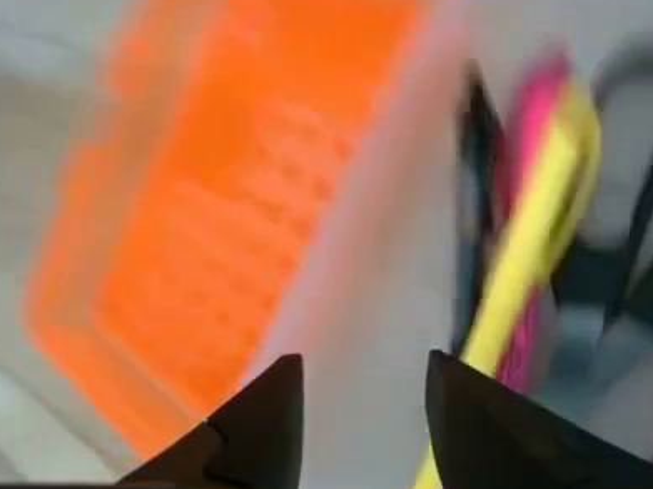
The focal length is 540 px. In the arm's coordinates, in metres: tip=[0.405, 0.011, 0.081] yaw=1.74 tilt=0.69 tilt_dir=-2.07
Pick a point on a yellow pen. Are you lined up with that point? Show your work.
Yellow pen: at (510, 296)
Going straight down, the gripper lands at: (479, 347)
Error right in the picture ≈ 0.017 m
Error up in the picture ≈ 0.016 m
Picture right, in the arm's axes = (cos(yaw), sin(yaw)) = (cos(1.74), sin(1.74)) = (-0.168, 0.986)
Picture up, in the arm's axes = (-sin(yaw), cos(yaw)) = (-0.986, -0.168)
Move = error right · picture right + error up · picture up = 0.017 · (-0.168, 0.986) + 0.016 · (-0.986, -0.168) = (-0.019, 0.014) m
New position = tip + move = (0.405, 0.011) + (-0.019, 0.014) = (0.386, 0.025) m
Distance to move = √((-0.019)² + 0.014²) = 0.024 m
Lined up (within 0.02 m)? 0.024 ≥ 0.02, so no
